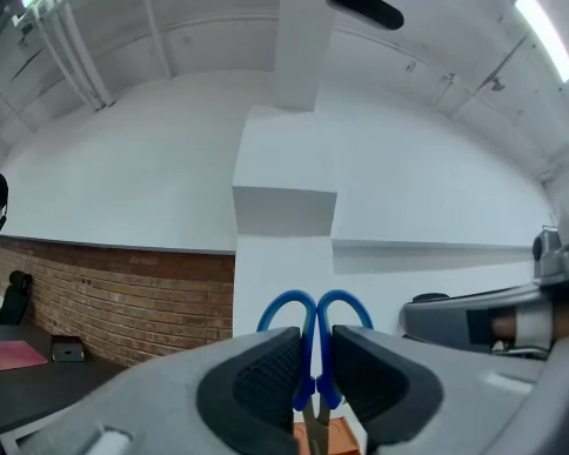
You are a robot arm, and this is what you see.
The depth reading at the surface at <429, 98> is 131.0 centimetres.
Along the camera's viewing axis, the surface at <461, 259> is 89.9 centimetres out.
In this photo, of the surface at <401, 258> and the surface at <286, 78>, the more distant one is the surface at <401, 258>.
